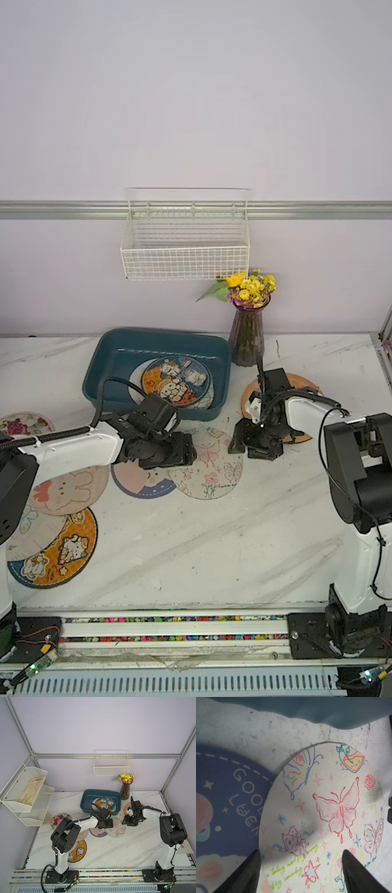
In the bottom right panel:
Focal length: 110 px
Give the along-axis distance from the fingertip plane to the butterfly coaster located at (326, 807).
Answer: Roughly 1.5 inches.
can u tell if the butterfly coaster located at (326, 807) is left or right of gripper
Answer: Right.
